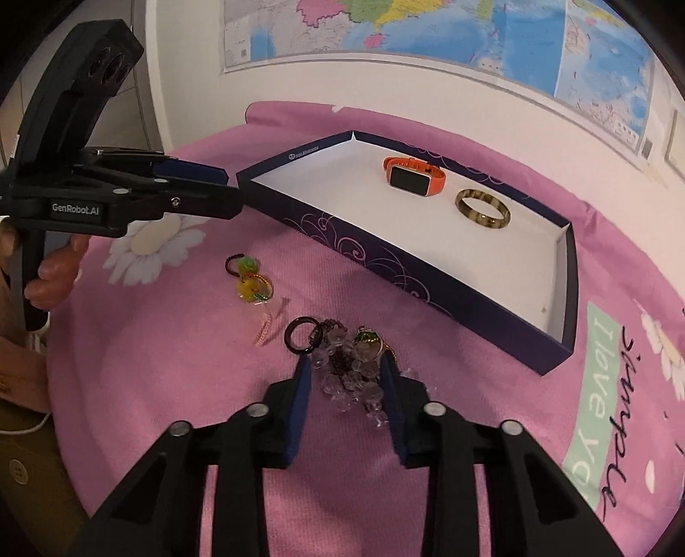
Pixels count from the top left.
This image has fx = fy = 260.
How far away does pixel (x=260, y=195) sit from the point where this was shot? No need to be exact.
~21 centimeters
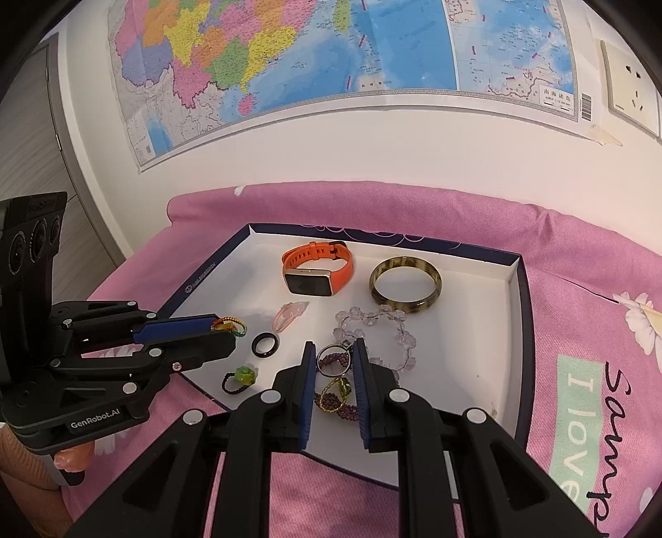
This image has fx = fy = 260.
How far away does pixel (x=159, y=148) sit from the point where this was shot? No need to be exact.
~43 centimeters
